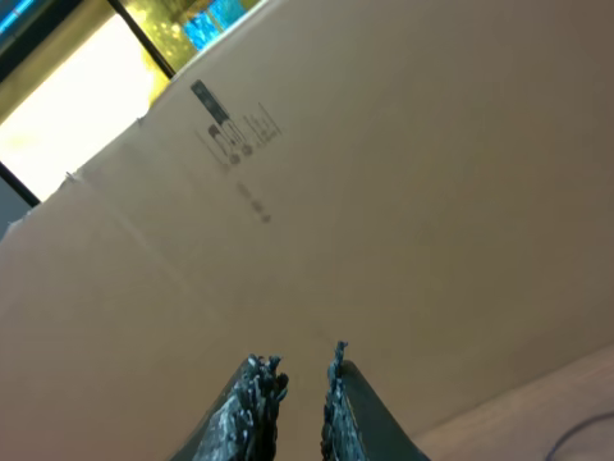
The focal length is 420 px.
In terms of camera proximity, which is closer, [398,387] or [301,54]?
[301,54]

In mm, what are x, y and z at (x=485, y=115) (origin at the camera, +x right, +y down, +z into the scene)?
(247, -158, 572)

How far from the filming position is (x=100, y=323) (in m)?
0.749

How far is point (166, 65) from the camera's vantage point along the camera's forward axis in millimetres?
2334

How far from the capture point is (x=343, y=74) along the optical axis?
1.847 ft

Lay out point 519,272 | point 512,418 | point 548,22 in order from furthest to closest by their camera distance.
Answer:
point 512,418
point 519,272
point 548,22

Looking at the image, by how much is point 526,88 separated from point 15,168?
292.6 cm

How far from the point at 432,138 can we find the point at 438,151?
2.0cm

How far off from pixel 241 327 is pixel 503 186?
483mm

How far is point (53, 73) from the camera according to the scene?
2363mm

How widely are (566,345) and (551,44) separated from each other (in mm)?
478

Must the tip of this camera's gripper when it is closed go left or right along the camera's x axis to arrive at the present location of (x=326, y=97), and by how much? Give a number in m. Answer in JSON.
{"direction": "right", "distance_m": 0.028}

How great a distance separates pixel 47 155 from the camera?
2.545 m

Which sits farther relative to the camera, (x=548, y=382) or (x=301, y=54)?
(x=548, y=382)

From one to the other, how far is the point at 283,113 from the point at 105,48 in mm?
2213

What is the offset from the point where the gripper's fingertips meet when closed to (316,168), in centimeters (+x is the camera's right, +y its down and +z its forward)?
(1.5, -12.7, 52.3)

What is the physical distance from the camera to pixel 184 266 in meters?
0.695

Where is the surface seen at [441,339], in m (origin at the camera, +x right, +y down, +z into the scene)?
(0.231, 0.187, 0.709)

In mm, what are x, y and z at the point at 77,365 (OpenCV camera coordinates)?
(-440, 259, 791)

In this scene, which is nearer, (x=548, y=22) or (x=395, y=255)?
(x=548, y=22)

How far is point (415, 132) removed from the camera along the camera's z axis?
0.588m

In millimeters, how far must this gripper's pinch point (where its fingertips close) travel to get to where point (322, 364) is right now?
684

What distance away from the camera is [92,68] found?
7.717 feet

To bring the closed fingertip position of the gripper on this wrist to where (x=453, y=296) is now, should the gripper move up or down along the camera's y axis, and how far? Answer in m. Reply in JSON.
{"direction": "down", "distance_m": 0.073}

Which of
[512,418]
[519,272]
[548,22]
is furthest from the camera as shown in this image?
[512,418]

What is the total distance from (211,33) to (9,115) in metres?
1.326

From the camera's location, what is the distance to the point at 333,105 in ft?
1.904
